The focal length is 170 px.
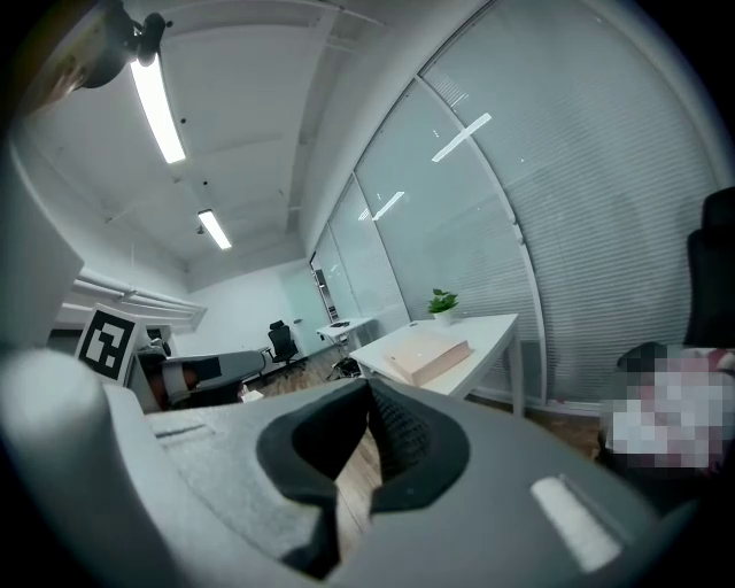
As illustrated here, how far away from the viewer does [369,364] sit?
0.86 meters

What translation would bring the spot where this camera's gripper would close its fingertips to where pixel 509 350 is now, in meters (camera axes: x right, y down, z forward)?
(0.698, 0.230, 0.593)

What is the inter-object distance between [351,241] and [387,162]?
3.646ft

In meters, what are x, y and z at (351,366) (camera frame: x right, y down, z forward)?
(-0.269, 1.140, 2.569)

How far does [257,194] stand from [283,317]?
279.5 centimetres

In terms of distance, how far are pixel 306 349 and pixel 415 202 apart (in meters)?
4.09

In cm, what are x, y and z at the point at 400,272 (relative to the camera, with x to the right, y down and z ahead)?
(28.9, -19.5, 160.7)

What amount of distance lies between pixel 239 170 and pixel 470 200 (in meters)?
3.11

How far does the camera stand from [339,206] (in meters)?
2.22

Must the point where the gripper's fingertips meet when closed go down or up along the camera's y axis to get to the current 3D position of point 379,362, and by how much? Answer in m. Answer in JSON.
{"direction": "down", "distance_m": 0.287}

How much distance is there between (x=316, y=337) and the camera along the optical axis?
4.29m

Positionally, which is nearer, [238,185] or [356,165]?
[356,165]

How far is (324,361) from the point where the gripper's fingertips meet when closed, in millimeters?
3927

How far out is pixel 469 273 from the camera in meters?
1.04

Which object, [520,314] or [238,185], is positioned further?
[238,185]

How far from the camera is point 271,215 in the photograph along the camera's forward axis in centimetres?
349.1

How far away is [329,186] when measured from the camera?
2238 mm

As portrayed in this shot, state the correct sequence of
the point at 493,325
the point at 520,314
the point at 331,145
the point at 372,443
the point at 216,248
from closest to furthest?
the point at 493,325 < the point at 520,314 < the point at 372,443 < the point at 331,145 < the point at 216,248

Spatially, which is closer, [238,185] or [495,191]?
[495,191]

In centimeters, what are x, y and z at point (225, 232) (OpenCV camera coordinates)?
(-327.4, -139.1, 318.3)

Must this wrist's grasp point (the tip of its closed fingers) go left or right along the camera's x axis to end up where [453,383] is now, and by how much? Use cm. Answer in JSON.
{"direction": "right", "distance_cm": 25.4}

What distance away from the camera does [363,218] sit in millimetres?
1842

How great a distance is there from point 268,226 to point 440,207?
4259mm

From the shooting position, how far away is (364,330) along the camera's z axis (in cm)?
274.1

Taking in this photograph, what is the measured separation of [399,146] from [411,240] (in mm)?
775

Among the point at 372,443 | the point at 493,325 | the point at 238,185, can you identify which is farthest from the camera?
the point at 238,185

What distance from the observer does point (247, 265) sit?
3.83 metres
